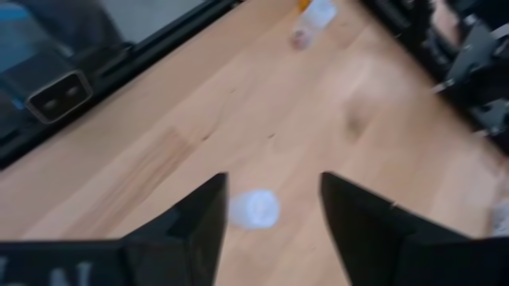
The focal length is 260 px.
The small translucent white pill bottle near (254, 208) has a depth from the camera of 213mm.
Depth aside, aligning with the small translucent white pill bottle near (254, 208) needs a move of 10mm to the left and 71mm down.
